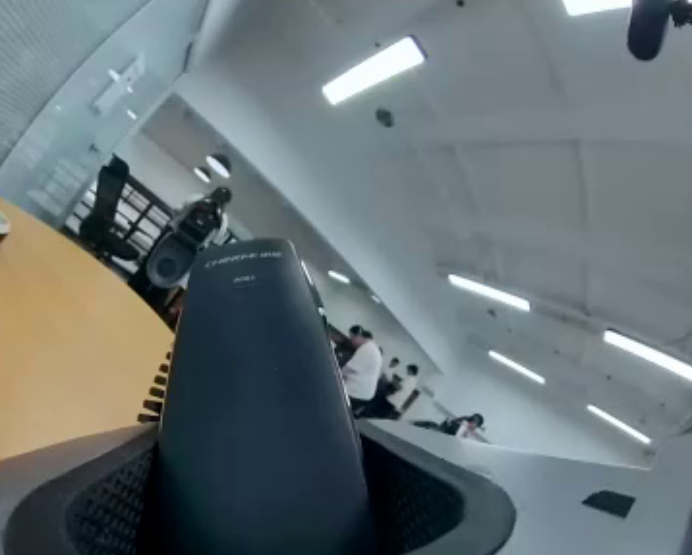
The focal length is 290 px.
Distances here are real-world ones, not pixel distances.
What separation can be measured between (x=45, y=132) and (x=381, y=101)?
334.6 centimetres

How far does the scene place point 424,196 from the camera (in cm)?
447.4

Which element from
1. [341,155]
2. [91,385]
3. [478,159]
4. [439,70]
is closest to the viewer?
[91,385]

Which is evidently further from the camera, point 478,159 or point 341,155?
point 341,155

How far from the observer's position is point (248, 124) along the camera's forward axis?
3.221 metres

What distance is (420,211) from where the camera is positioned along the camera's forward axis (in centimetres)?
486.4

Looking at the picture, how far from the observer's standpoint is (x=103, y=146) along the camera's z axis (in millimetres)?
1873

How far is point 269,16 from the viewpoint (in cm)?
264.8

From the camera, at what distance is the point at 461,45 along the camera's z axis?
223.3 centimetres

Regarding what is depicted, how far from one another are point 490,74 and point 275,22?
2.373 metres

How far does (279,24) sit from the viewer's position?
8.943 feet

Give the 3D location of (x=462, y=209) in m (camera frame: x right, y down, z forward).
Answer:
(1.690, -0.946, 4.228)

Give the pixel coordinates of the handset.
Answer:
(254, 443)

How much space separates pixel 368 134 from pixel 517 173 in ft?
6.289

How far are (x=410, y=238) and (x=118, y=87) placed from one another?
4.868 metres

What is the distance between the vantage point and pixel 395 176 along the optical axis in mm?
4433

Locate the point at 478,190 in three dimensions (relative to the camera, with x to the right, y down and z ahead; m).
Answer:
(1.727, -1.090, 3.746)

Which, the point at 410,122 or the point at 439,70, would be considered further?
the point at 410,122
